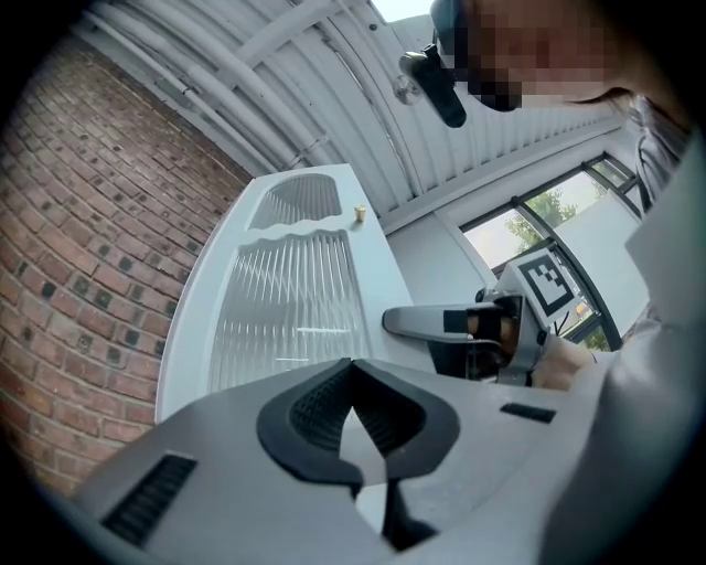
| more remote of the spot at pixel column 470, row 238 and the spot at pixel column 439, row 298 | spot at pixel column 470, row 238 |
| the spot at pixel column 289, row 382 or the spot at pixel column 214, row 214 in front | spot at pixel column 289, row 382 |
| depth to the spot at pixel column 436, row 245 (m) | 1.51 |
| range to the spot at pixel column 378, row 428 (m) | 0.08 |
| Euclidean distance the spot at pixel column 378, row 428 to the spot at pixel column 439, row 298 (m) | 1.40 |
